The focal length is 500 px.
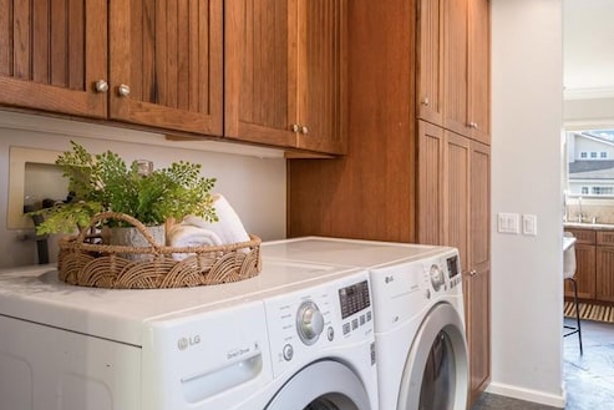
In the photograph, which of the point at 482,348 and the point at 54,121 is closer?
the point at 54,121

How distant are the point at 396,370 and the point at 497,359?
1933mm

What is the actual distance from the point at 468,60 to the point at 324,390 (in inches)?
82.6

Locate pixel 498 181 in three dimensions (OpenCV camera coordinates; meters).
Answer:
(1.14, -0.14, 2.91)

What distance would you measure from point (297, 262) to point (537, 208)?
1.92 m

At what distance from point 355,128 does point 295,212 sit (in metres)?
0.46

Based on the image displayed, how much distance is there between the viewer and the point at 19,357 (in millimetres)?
910

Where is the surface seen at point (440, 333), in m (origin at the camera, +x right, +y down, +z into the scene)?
(0.44, 0.42, 1.60)

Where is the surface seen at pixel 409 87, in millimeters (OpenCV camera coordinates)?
(411, -469, 1995)

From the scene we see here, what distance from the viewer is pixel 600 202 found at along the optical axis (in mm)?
5798

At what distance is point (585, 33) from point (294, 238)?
10.5 ft

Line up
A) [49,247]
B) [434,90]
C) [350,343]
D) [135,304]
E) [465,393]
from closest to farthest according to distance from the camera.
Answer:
[135,304] → [350,343] → [49,247] → [465,393] → [434,90]

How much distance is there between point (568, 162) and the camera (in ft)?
20.0

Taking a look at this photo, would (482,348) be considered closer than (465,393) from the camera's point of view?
No

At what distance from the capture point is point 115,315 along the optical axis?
0.78 meters

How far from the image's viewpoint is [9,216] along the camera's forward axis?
51.8 inches

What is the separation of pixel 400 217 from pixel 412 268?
608mm

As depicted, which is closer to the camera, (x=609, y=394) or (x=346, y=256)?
(x=346, y=256)

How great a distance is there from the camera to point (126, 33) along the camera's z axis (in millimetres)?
1196

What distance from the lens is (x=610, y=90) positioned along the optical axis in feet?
18.7

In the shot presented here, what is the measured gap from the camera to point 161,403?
0.70 metres

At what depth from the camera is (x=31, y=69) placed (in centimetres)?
103

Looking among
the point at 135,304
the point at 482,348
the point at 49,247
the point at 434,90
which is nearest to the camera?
the point at 135,304
